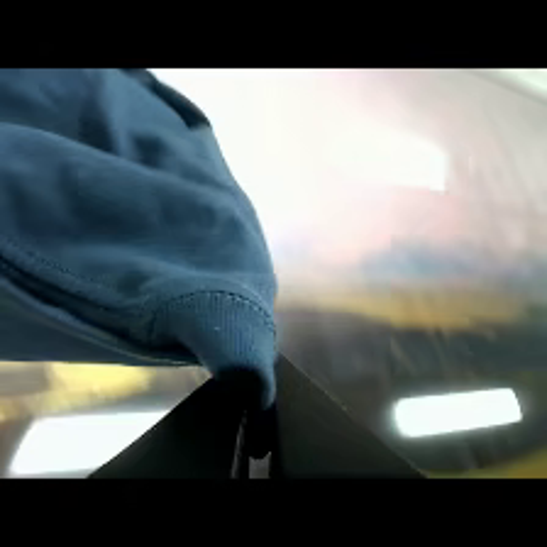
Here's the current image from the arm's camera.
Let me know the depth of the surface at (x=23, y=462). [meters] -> Approximately 0.288 meters.
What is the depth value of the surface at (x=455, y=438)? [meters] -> 0.461 meters, roughly.
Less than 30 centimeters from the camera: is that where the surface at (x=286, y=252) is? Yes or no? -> No.
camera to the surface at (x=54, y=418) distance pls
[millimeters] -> Somewhere near 305 millimeters.
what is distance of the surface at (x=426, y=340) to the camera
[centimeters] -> Looks like 49.4 centimeters.
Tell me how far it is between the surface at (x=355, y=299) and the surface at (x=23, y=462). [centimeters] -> About 27.5 centimeters, straight-line.
